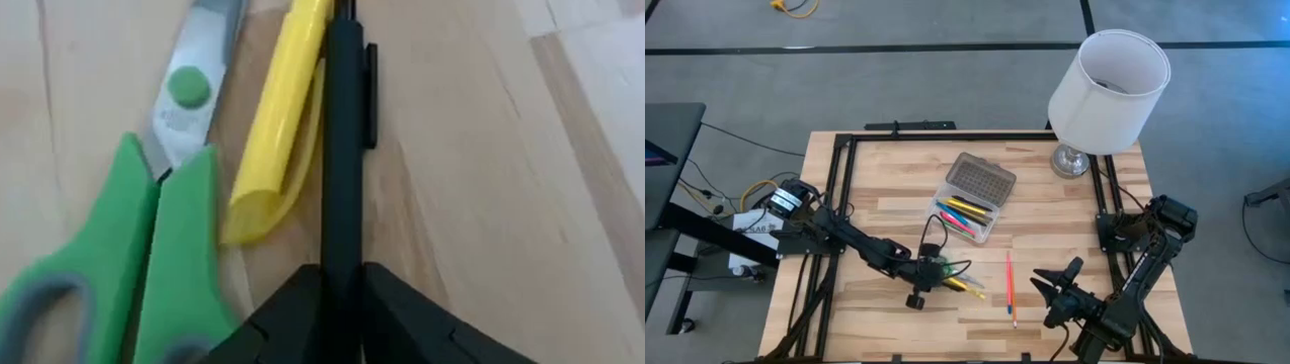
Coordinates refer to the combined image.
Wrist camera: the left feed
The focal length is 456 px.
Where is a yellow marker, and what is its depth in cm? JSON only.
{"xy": [288, 92], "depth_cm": 10.5}
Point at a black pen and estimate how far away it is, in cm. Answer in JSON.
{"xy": [341, 149], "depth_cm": 10.4}
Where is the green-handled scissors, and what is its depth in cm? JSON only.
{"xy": [138, 237], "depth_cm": 9.7}
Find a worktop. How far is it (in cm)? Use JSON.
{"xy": [524, 162], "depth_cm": 10.3}
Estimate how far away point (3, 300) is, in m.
0.09
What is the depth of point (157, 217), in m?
0.10
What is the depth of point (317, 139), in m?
0.11
